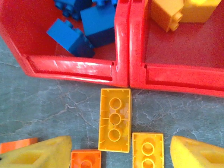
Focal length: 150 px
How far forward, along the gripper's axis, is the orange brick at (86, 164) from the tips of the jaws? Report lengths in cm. 3.6 centimeters or so.
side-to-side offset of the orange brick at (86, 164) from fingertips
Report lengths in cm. 3.8 centimeters left, approximately.
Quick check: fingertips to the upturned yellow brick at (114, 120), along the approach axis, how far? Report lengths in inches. Approximately 2.1 inches.
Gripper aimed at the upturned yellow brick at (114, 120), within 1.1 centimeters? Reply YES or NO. NO.
